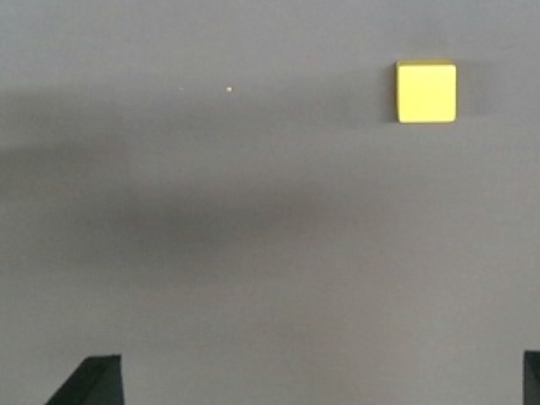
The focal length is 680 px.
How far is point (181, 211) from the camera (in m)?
0.66
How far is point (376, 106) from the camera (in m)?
0.64
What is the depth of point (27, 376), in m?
0.70
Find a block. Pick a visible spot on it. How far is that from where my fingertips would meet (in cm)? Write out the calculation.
Where the fingertips would meet: at (324, 365), depth ≈ 16.4 cm
Block: at (425, 93), depth ≈ 58.9 cm
Ahead = object depth − fingertip depth = 58.9 − 16.4 = 42.5 cm
Right of the fingertips ≈ 5.9 cm
Down from the fingertips ≈ -8.1 cm
Straight-line distance = √(ahead² + right² + down²) = √(42.5² + 5.9² + (-8.1)²) = 43.7 cm
